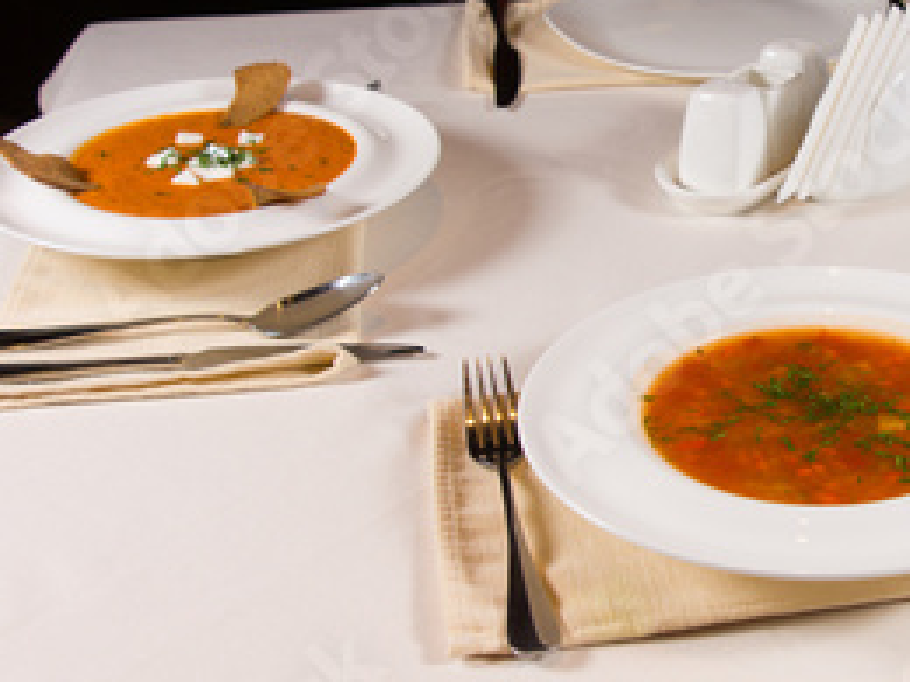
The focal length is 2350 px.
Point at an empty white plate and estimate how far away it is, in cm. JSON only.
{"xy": [705, 15], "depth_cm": 157.8}
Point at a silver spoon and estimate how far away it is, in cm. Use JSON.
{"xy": [264, 320], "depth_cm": 116.7}
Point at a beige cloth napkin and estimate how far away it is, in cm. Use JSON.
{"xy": [719, 599], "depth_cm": 98.6}
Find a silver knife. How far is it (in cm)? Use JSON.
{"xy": [141, 361], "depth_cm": 112.9}
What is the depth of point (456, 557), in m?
1.007
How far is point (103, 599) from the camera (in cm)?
99.3
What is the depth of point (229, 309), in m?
1.182
